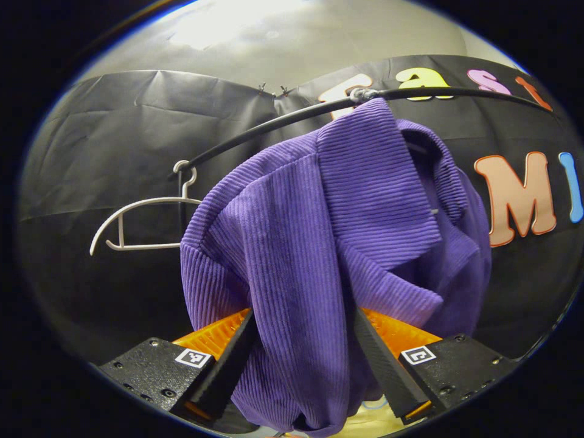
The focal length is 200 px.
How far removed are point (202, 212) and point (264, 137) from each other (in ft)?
2.428

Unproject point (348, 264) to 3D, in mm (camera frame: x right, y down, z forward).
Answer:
(37, 34, 120)

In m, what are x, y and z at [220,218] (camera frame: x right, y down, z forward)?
(-0.047, 0.000, 0.122)

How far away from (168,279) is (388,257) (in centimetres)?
53.1

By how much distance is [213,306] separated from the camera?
111mm

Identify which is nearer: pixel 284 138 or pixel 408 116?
pixel 408 116

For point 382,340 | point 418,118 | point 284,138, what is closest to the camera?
point 382,340

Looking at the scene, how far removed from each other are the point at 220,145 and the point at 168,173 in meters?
0.288

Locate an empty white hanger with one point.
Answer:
(137,219)

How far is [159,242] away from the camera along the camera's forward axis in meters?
0.412

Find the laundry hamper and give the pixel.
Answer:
(367, 420)

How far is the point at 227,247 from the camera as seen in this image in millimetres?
120

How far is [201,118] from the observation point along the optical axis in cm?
55.4

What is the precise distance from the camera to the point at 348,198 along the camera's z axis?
126mm

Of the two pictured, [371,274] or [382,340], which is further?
[371,274]

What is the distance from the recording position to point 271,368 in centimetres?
9.8

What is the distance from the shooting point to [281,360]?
0.306 feet

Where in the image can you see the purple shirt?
(334, 243)

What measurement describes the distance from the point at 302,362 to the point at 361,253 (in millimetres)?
95

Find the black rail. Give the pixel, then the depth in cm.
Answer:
(280, 122), 23.2 cm

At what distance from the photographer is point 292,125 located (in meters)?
0.811
